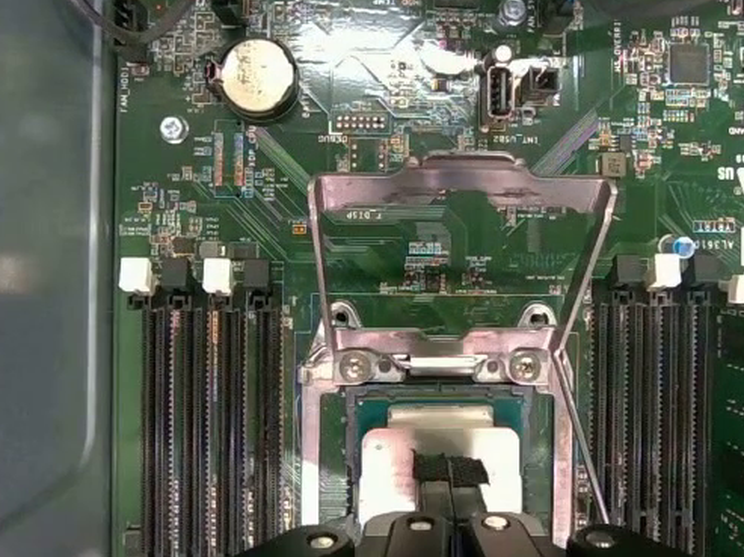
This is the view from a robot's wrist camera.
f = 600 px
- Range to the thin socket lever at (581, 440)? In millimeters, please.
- 169 mm
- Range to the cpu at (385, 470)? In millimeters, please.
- 157 mm
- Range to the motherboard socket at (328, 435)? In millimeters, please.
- 166 mm
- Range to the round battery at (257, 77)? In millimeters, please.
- 162 mm
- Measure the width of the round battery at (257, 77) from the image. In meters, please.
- 0.022 m
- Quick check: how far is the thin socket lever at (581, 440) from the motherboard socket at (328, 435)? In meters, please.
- 0.071 m
